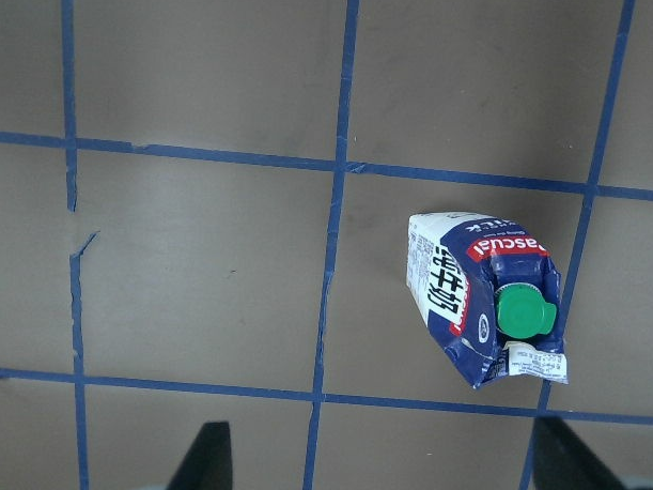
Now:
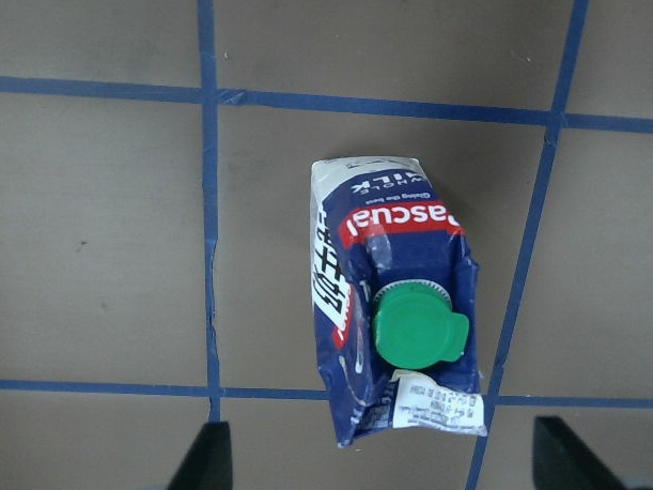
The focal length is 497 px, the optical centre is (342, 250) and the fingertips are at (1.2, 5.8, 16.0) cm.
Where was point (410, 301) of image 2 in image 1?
[519, 295]
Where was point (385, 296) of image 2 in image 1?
[502, 292]
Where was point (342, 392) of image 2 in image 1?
[468, 358]
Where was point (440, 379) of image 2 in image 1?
[538, 346]
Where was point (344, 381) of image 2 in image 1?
[470, 351]
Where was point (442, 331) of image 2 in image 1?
[540, 314]
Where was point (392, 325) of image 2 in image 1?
[508, 310]
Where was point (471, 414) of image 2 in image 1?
[559, 367]
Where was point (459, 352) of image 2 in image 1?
[550, 328]
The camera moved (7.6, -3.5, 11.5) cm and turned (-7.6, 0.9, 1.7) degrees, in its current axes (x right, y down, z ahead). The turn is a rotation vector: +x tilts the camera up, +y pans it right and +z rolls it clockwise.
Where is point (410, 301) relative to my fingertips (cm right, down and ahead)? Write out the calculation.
In image 1: (519, 295)
Lens distortion: small
Corrected for the turn = (519, 295) rotated by (7.6, -0.9, -1.7) degrees = (510, 224)
Disparity in x = 510 - 410 = 100 px
Pixels from centre = 510 - 342 = 168 px
Depth = (focal length * move right - pixels from centre * move ahead) / disparity = (497 * 7.6 - 168 * 11.5) / 100 = (3777.2 - 1932) / 100 = 1845.2 / 100 = 18.5 cm
Right of the camera = (x - centre x) * depth / focal length = (410 - 342) * 18.5 / 497 = 2.5 cm
Down from the camera = (y - centre y) * depth / focal length = (301 - 250) * 18.5 / 497 = 1.9 cm
From the fingertips = (right, down, depth) - fingertips = (2.5, 1.9, 18.5) - (1.2, 5.8, 16.0) = (1.3, -3.9, 2.5) cm
Is that point where the fingertips would close? no
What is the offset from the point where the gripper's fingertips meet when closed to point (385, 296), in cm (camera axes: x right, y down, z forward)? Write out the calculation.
In image 1: (502, 292)
Lens distortion: small
Corrected for the turn = (502, 292) rotated by (7.6, -0.9, -1.7) degrees = (493, 221)
Disparity in x = 493 - 385 = 108 px
Pixels from centre = 493 - 342 = 151 px
Depth = (focal length * move right - pixels from centre * move ahead) / disparity = (497 * 7.6 - 151 * 11.5) / 108 = (3777.2 - 1736.5) / 108 = 2040.7 / 108 = 18.9 cm
Right of the camera = (x - centre x) * depth / focal length = (385 - 342) * 18.9 / 497 = 1.6 cm
Down from the camera = (y - centre y) * depth / focal length = (296 - 250) * 18.9 / 497 = 1.7 cm
From the fingertips = (right, down, depth) - fingertips = (1.6, 1.7, 18.9) - (1.2, 5.8, 16.0) = (0.4, -4.1, 2.9) cm
Is that point where the fingertips would close? no
